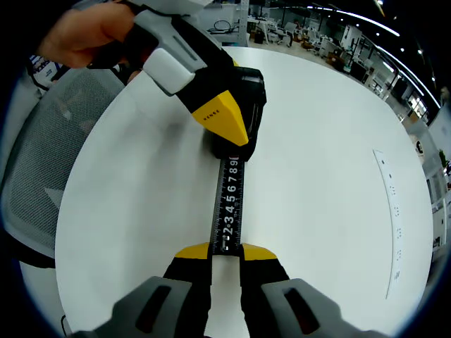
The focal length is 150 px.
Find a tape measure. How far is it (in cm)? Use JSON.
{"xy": [226, 227], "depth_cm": 11.6}
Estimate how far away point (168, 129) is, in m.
0.188
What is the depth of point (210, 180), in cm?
15.5
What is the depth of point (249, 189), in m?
0.151
